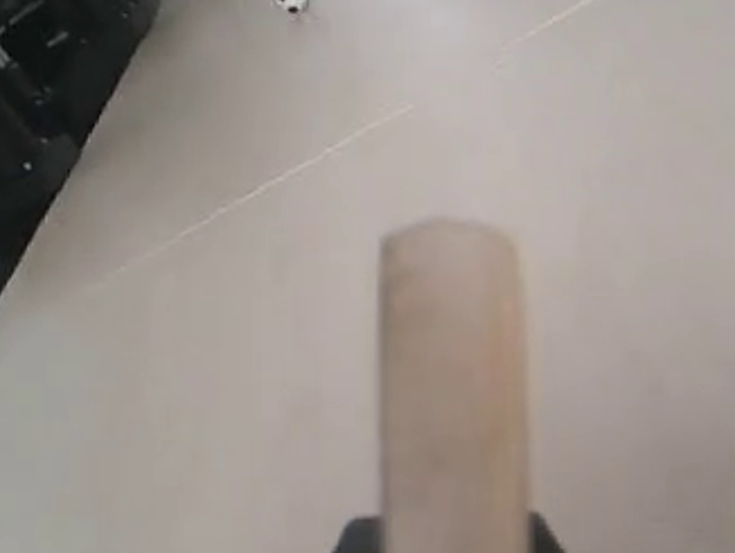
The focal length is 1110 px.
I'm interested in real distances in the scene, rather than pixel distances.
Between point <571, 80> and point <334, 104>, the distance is 25 centimeters.
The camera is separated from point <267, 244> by 67 centimeters.
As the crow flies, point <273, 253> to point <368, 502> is 27 centimeters.
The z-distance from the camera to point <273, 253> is 65 centimeters.
